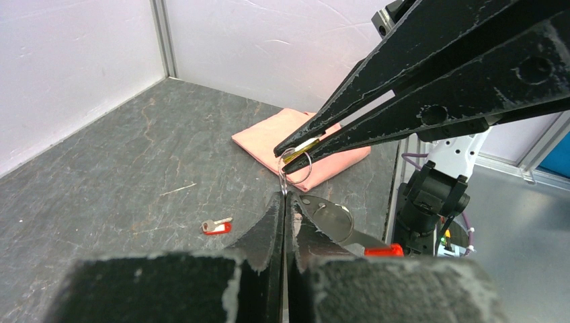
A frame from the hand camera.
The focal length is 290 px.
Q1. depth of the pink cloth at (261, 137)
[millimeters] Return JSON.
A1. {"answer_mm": 672}

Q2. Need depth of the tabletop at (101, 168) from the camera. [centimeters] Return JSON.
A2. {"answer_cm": 58.5}

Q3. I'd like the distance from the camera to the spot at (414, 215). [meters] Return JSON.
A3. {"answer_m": 0.501}

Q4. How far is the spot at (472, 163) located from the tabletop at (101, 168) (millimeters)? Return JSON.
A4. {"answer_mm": 670}

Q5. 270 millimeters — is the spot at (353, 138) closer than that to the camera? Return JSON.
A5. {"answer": true}

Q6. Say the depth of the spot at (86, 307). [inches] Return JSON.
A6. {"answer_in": 1.2}

